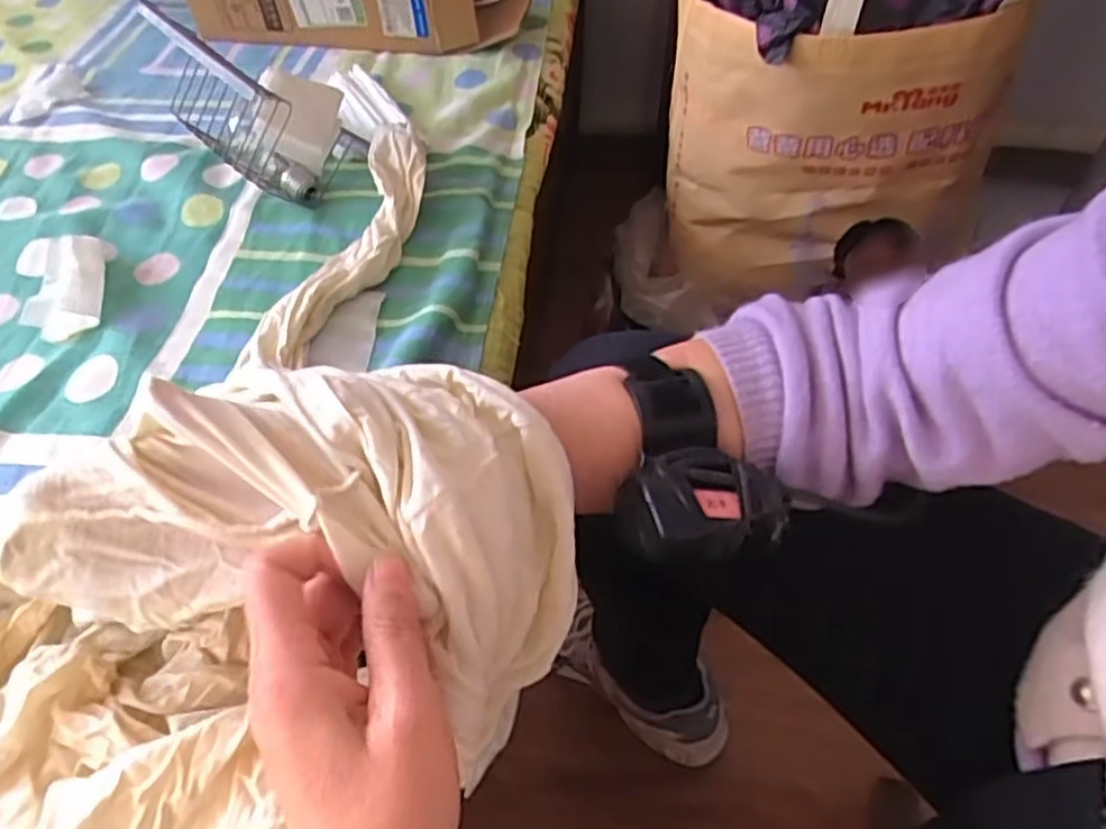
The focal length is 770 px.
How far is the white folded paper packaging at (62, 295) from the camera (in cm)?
56.4
